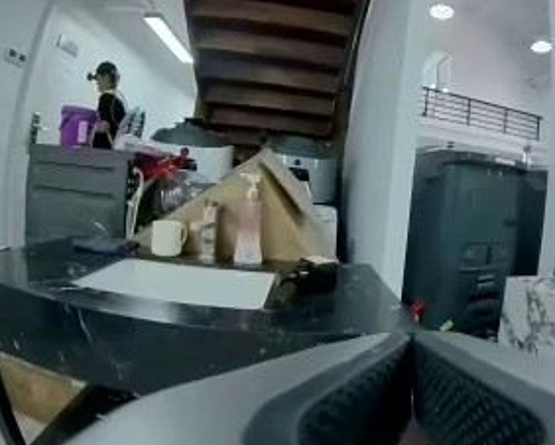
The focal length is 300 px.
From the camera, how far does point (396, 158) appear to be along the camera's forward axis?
1.113 m

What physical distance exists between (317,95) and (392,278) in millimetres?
1992

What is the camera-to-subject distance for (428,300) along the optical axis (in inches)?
48.39

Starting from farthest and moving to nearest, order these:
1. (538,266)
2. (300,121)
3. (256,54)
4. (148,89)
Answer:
(148,89), (300,121), (256,54), (538,266)

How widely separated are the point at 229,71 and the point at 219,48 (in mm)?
254

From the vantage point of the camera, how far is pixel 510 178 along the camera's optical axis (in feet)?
3.681

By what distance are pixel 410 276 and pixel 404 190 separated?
1.600 feet

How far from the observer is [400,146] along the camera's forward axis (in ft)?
3.626

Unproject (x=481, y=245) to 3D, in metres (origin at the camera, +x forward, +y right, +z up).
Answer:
(1.147, 0.910, -0.128)

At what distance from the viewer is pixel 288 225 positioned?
969 millimetres

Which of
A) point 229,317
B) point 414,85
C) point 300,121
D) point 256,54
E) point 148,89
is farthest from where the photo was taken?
point 148,89

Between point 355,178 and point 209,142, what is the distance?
1006 mm

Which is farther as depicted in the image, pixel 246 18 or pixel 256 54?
pixel 256 54

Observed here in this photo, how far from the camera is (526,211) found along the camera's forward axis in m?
1.176

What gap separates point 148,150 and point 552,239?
1.908m

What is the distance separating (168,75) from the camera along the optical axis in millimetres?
4341

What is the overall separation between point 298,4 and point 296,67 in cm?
56.3

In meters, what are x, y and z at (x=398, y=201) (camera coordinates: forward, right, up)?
(1.132, 0.477, 0.080)

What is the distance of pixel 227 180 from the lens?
3.126ft

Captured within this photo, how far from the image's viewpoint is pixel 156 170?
1.200 m

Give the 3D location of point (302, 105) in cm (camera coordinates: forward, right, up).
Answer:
(265.2, 17.6, 106.0)

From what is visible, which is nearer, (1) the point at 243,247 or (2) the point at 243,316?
(2) the point at 243,316

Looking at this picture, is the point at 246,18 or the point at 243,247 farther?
the point at 246,18
